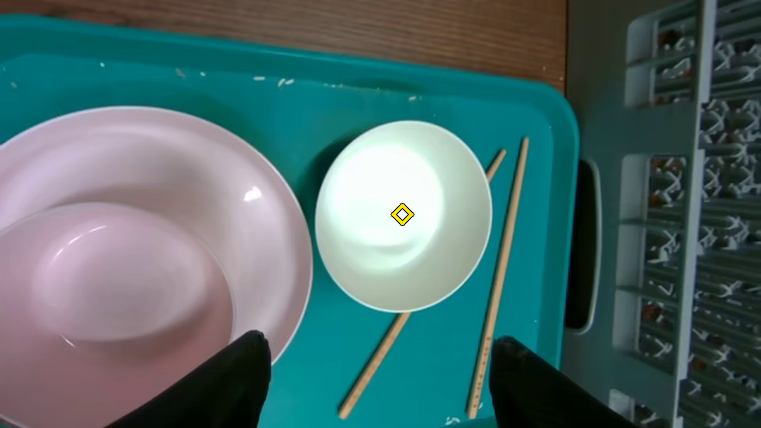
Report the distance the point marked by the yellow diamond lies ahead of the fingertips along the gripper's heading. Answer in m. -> 0.186m
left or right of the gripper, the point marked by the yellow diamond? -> right
